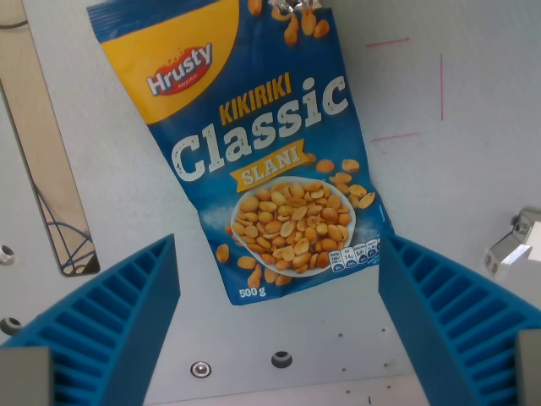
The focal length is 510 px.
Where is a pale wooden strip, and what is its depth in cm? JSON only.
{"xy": [42, 144], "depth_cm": 36.9}
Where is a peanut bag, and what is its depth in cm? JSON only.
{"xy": [254, 144], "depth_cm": 33.9}
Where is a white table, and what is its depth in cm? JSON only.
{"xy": [456, 169], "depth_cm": 38.7}
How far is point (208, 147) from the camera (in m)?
0.34
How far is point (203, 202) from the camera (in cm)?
37.0
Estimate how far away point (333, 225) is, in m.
0.38
